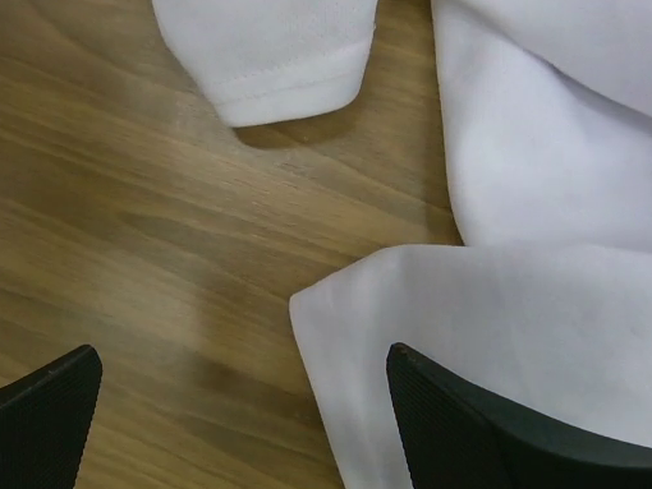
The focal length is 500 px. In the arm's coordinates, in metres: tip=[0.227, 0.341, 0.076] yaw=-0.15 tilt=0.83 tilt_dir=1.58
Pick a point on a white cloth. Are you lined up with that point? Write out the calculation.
White cloth: at (554, 65)
Where the gripper would land if lowered straight down: (267, 332)
Offset right in the image ~ 0.095 m
Offset up in the image ~ 0.088 m
Image right, in the arm's axes = (cos(yaw), sin(yaw)) = (cos(-0.15), sin(-0.15)) = (0.989, -0.149)
Image up, in the arm's axes = (-sin(yaw), cos(yaw)) = (0.149, 0.989)
Move = offset right * image right + offset up * image up = 0.095 * (0.989, -0.149) + 0.088 * (0.149, 0.989) = (0.107, 0.073) m
Target = tip + move = (0.227, 0.341) + (0.107, 0.073) = (0.334, 0.414) m
Length of the move = sqrt(0.107**2 + 0.073**2) = 0.130 m
Lined up (within 0.02 m)? 0.130 >= 0.02, so no
